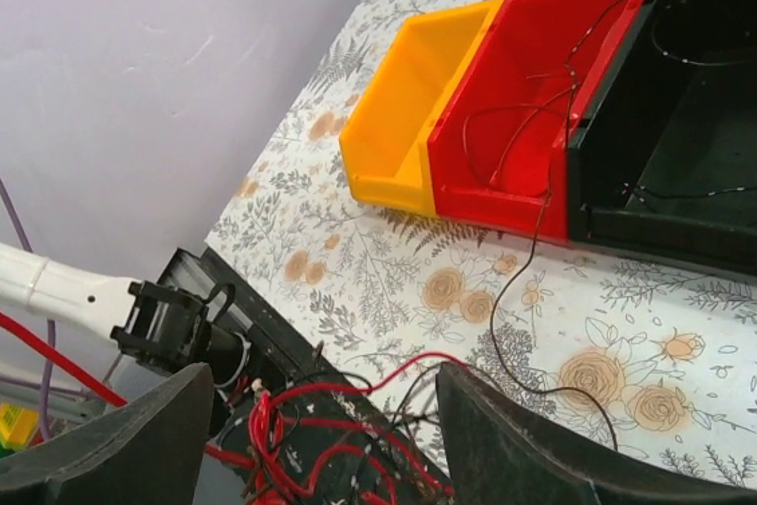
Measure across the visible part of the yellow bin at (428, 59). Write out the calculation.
Actual size ≈ 18.2 cm
Edges: (379, 204), (439, 12)
Size in pixels = √((439 - 379)² + (204 - 12)²) = 201 px
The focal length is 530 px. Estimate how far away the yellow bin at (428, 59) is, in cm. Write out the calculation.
Distance from the camera = focal length · actual size / size in pixels = 530 · 18.2 / 201 = 48.0 cm
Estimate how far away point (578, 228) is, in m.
0.337
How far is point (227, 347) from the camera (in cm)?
56.7
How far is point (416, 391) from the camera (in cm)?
42.1
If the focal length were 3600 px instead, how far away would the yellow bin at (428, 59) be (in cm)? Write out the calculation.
Distance from the camera = focal length · actual size / size in pixels = 3600 · 18.2 / 201 = 326.0 cm
